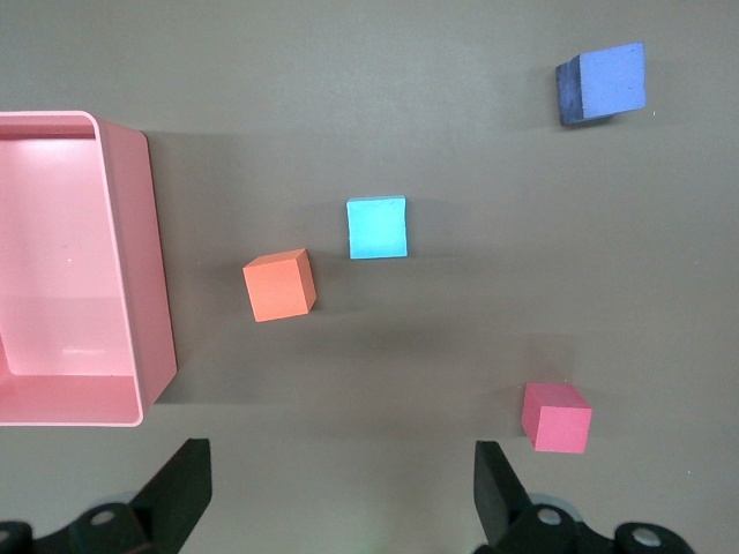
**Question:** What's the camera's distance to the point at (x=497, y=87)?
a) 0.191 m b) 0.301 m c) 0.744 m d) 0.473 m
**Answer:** d

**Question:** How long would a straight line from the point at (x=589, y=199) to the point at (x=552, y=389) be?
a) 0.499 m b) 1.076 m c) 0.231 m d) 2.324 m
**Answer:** c

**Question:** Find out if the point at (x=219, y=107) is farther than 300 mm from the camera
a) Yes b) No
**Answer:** a

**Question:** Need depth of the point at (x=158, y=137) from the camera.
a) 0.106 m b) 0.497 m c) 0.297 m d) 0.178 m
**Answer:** b

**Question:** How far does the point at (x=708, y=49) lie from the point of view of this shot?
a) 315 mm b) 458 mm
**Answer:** b

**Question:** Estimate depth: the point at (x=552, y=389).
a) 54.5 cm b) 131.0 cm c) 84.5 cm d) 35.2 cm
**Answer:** a

